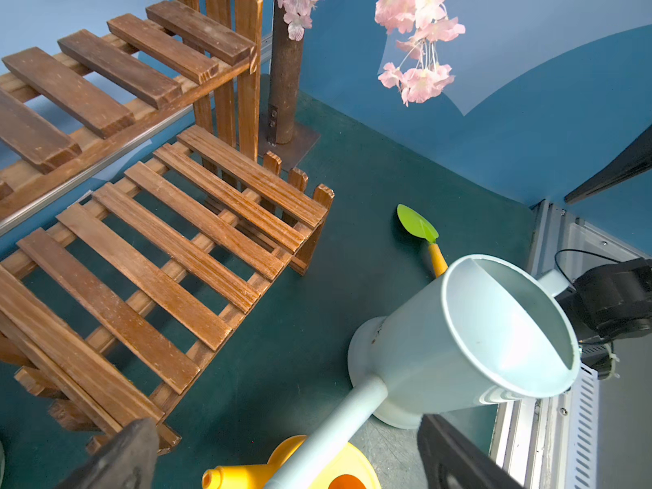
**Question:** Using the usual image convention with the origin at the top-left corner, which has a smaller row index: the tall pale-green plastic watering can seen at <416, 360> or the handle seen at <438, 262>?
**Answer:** the handle

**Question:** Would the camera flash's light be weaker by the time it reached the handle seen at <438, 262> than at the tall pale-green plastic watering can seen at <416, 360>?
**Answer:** yes

